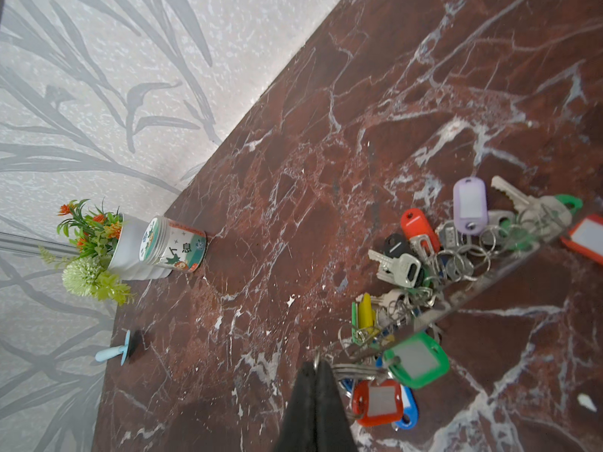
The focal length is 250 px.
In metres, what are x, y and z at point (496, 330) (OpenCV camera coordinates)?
(0.134, 0.067, 0.168)

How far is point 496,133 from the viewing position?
0.202 m

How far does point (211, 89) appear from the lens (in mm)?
537

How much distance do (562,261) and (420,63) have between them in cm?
22.3

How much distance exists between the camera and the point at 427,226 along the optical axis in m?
0.199

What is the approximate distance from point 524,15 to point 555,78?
0.071 meters

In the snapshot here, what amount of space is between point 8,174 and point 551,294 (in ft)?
3.103

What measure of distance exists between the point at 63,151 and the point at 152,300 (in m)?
0.364

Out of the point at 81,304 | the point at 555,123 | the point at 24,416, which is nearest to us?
the point at 555,123

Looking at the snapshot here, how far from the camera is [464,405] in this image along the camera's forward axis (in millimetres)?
169

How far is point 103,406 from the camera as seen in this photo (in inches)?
25.28

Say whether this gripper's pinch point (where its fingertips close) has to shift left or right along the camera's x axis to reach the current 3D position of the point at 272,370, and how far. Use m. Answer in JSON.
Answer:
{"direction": "left", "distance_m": 0.036}

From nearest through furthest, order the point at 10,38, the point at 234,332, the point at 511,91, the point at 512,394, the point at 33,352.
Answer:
the point at 512,394 < the point at 511,91 < the point at 234,332 < the point at 10,38 < the point at 33,352

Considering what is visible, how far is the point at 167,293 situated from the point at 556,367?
0.609 m

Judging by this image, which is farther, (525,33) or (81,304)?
(81,304)

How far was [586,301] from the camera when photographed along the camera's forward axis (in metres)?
0.143

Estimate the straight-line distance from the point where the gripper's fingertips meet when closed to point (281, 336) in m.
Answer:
0.221

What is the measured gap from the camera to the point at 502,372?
6.31 inches

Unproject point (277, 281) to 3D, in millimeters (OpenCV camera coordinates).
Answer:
(-31, 68, 333)

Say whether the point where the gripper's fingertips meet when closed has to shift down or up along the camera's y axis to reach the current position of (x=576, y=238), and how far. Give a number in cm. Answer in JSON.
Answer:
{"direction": "up", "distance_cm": 4.4}

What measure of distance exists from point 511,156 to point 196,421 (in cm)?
47.4

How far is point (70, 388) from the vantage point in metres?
0.698

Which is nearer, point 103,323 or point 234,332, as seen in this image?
point 234,332

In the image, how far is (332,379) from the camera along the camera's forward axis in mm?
80

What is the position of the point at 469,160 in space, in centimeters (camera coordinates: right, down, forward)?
(14.3, -5.2, 21.0)

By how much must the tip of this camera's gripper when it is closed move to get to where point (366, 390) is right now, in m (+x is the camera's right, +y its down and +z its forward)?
(0.038, 0.045, 0.064)

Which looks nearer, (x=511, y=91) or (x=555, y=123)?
(x=555, y=123)
